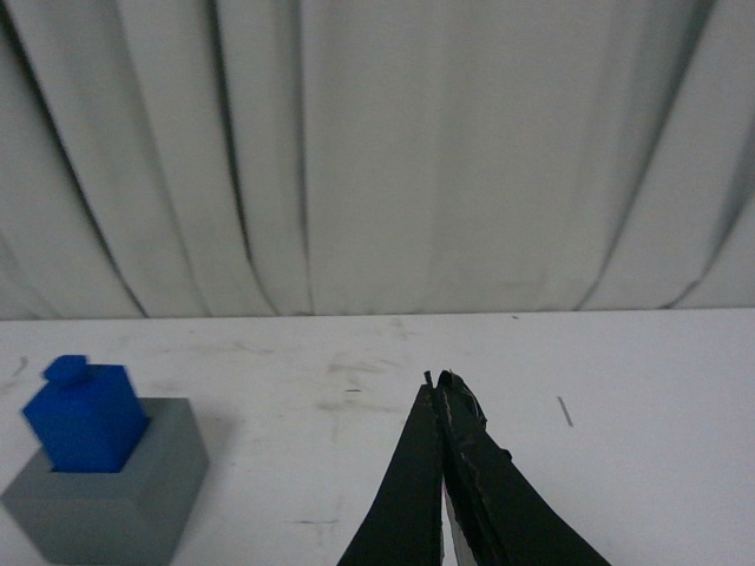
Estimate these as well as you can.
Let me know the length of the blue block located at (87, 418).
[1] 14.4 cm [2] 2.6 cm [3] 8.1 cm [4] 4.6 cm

3

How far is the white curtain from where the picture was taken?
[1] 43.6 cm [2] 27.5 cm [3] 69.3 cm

1

